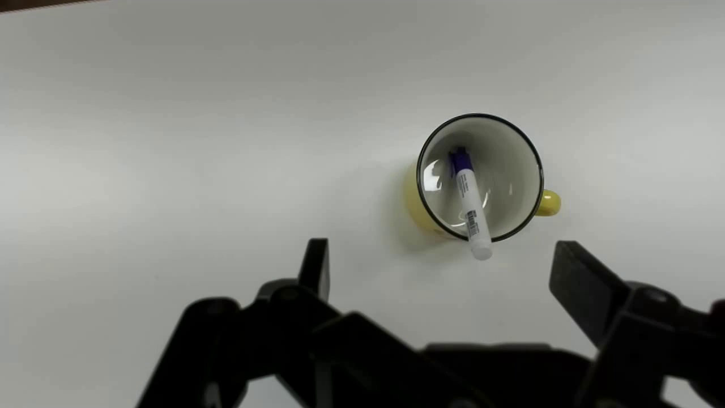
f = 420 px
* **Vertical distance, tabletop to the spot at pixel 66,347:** 0 mm
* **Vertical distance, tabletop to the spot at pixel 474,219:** 93 mm
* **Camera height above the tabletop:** 382 mm
